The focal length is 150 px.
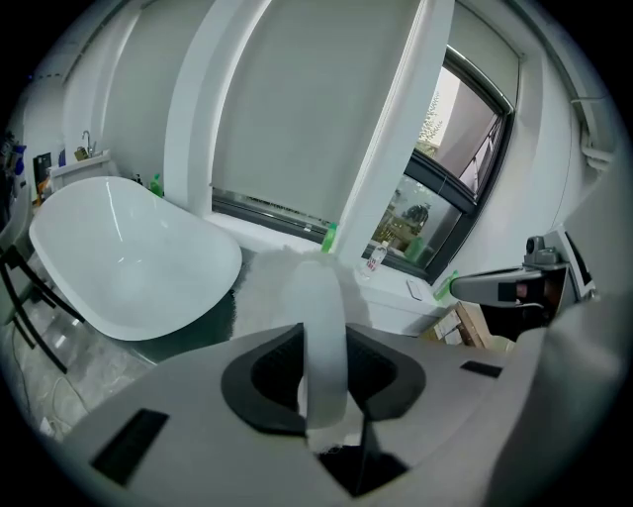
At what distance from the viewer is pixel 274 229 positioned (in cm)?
89.7

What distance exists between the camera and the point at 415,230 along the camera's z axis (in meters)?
1.077

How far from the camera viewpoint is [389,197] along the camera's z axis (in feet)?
1.619

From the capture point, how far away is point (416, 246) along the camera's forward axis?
1.173 m

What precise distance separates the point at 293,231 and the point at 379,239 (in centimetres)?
70.0

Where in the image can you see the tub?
[130,258]

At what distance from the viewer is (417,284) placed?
2.938 ft

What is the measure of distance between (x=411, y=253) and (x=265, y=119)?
1428 mm

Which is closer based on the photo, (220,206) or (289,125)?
(289,125)

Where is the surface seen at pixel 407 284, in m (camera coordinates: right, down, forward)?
(0.576, 0.205, 0.846)

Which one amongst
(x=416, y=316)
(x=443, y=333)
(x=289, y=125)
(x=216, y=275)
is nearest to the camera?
(x=216, y=275)

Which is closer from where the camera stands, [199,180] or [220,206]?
[199,180]

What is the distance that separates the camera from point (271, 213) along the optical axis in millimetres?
924

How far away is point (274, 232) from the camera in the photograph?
87.4cm

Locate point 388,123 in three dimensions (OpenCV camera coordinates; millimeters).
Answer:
(273, -493, 432)

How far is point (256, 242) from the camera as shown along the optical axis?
736 mm

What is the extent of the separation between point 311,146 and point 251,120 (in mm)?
318

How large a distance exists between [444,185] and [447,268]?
0.568 meters
